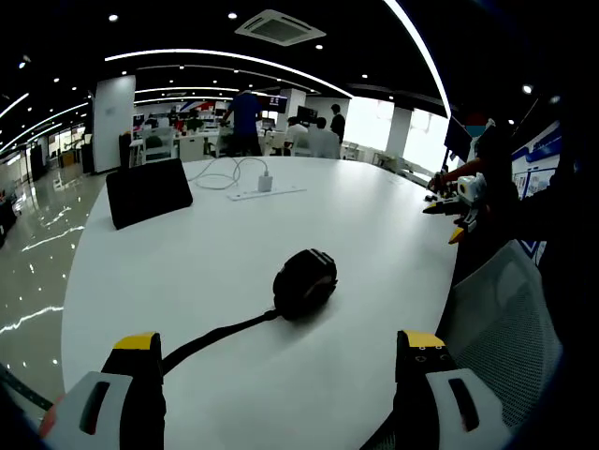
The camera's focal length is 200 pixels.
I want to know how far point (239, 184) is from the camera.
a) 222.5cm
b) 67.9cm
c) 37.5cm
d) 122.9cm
b
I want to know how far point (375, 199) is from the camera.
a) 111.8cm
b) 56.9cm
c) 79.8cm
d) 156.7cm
c
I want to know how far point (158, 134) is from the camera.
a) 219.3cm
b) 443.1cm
a
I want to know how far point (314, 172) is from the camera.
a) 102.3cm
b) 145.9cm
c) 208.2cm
a
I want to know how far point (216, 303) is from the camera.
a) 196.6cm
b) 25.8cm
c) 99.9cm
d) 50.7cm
b
